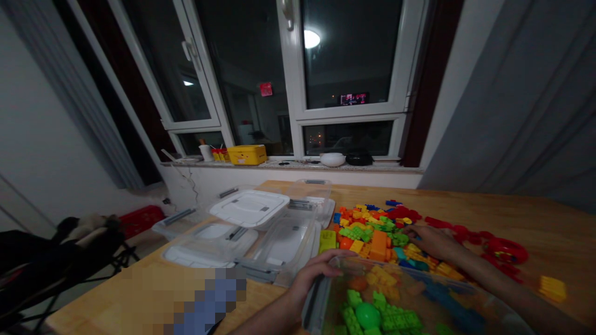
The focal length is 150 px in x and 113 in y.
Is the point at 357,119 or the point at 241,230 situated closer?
the point at 241,230

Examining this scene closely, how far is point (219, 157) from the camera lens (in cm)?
113.6

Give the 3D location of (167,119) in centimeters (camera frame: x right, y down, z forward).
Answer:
(-109.9, -52.7, 121.6)

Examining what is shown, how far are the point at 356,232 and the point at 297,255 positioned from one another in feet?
0.598

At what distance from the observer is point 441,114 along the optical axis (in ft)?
1.984

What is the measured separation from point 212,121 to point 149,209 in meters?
1.522

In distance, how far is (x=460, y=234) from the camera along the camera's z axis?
43.5cm

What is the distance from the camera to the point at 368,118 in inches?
32.66

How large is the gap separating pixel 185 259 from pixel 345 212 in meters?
0.514

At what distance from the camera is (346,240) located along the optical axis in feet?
1.410

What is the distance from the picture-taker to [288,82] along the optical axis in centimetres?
83.7

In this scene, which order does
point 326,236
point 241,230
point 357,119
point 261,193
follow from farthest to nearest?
point 357,119 → point 261,193 → point 326,236 → point 241,230

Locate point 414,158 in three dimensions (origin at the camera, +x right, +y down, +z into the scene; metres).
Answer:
(0.537, -0.063, 0.715)

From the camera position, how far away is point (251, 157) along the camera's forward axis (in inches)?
37.93

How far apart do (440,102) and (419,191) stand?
52.8 cm

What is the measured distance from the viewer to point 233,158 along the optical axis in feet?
3.281

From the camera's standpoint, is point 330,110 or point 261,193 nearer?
point 261,193

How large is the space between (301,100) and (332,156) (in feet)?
1.521

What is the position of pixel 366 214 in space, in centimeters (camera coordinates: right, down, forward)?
(21.6, 21.0, 50.7)

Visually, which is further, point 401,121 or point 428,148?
point 401,121

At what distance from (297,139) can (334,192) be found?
20.09 inches

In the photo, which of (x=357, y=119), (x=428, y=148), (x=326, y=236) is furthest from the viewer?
(x=357, y=119)

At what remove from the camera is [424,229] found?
375 millimetres
